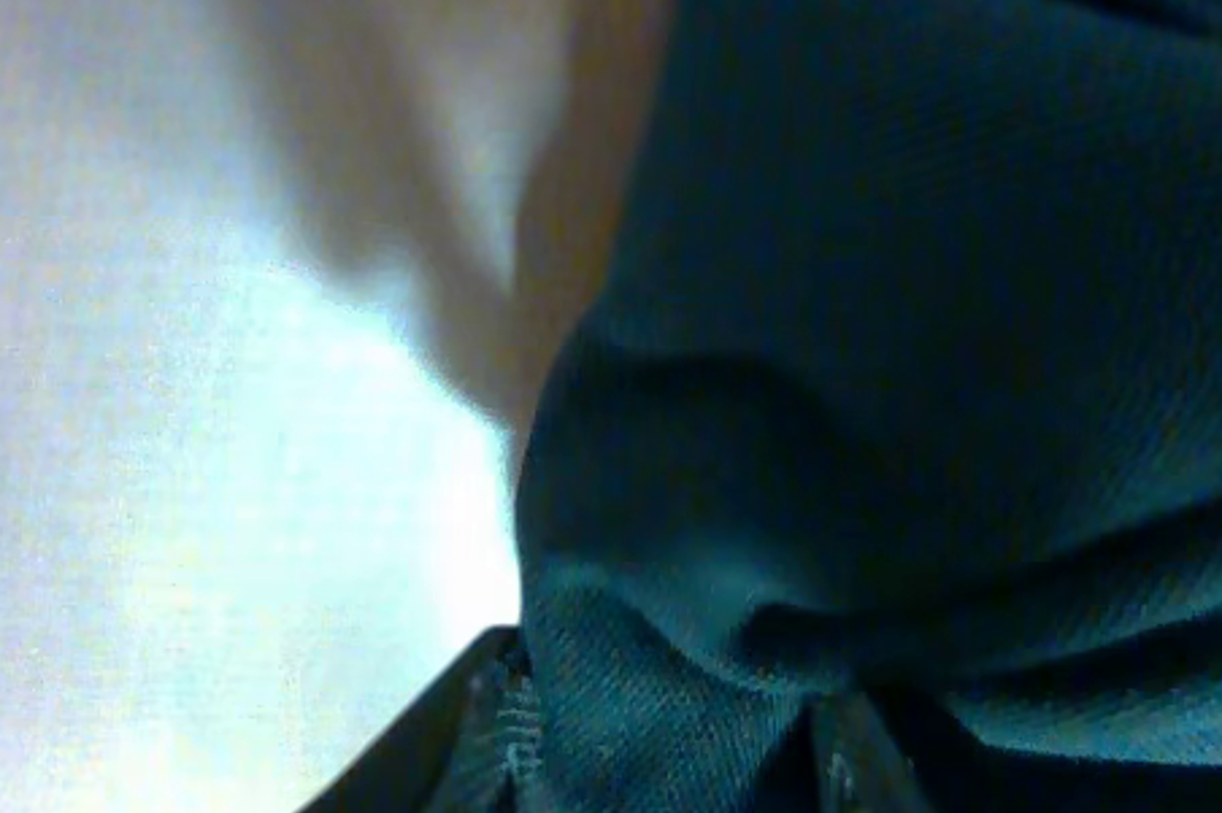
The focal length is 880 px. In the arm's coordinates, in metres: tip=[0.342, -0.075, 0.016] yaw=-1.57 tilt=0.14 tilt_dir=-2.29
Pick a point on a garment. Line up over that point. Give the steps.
Garment: at (1031, 438)
Going straight down, the gripper lands at: (666, 668)
Offset right in the image ≈ 0.032 m
Offset up in the image ≈ 0.032 m
Image right, in the arm's axes = (cos(yaw), sin(yaw)) = (cos(-1.57), sin(-1.57)) = (0.001, -1.000)
Image up, in the arm's axes = (-sin(yaw), cos(yaw)) = (1.000, 0.001)
Move = offset right * image right + offset up * image up = 0.032 * (0.001, -1.000) + 0.032 * (1.000, 0.001) = (0.032, -0.032) m
Target = tip + move = (0.342, -0.075) + (0.032, -0.032) = (0.374, -0.107) m
Distance to move = sqrt(0.032^2 + (-0.032)^2) = 0.045 m
Lined up before moving (within 0.02 m)? 0.045 >= 0.02, so no
